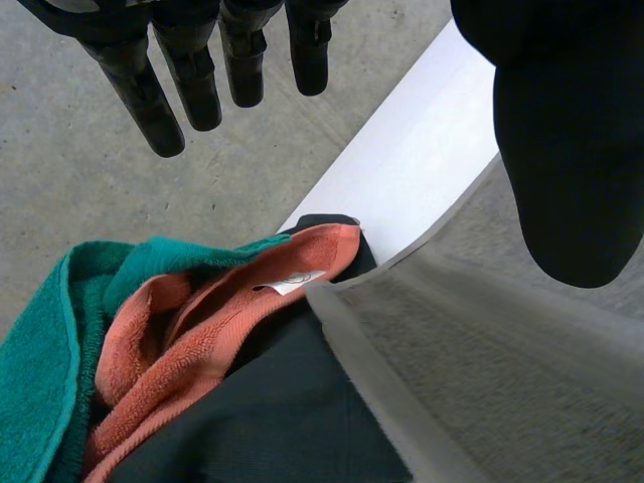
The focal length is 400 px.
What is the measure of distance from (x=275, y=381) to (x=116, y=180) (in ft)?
1.485

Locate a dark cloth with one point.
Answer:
(263,424)

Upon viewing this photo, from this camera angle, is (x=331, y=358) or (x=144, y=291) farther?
(x=144, y=291)

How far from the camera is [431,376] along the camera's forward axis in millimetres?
208

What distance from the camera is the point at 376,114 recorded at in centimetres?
62.8

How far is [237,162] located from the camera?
23.20 inches

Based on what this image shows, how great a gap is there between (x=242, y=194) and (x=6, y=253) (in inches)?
12.44

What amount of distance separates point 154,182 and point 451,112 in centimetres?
40.2

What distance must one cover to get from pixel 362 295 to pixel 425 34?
0.559 metres

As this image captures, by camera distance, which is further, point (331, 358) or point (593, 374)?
point (331, 358)

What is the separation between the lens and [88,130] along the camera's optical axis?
0.515 metres

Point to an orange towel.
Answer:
[182, 333]

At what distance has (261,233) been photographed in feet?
2.043

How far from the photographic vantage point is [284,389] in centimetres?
19.5

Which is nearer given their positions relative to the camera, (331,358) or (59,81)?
(331,358)

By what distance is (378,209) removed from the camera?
40.1cm

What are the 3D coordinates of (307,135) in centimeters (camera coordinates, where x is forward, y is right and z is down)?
(61.8, -2.4, -17.1)

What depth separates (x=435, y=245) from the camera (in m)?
0.291

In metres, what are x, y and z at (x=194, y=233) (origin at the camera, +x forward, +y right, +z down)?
(0.588, -0.191, -0.016)
